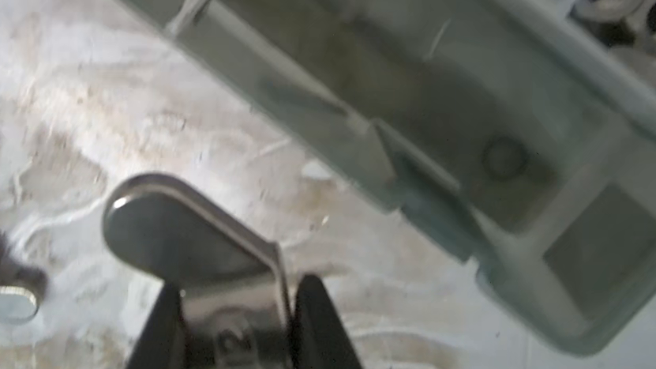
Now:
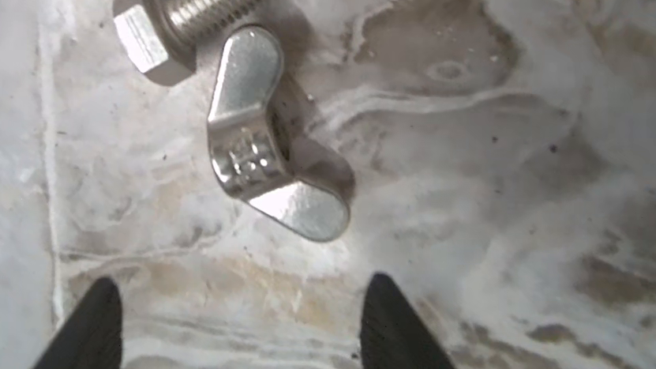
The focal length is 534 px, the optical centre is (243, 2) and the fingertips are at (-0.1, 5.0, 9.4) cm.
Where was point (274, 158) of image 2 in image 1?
out of view
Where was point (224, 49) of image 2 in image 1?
out of view
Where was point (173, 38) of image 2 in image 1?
out of view
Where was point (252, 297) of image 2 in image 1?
out of view
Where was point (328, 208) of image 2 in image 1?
[23, 299]
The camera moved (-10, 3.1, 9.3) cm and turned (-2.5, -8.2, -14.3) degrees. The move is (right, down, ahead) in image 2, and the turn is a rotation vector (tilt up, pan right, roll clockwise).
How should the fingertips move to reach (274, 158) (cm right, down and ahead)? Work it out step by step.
Same point in image 1: out of view, so can't triangulate
Depth ≈ 12.7 cm
Right of the camera ≈ 0.7 cm
Down from the camera ≈ 3.5 cm
From the fingertips = (right, down, depth) - fingertips = (0.7, 3.5, 12.7) - (-0.1, 5.0, 9.4) = (0.8, -1.5, 3.3) cm
Between the fingers? no
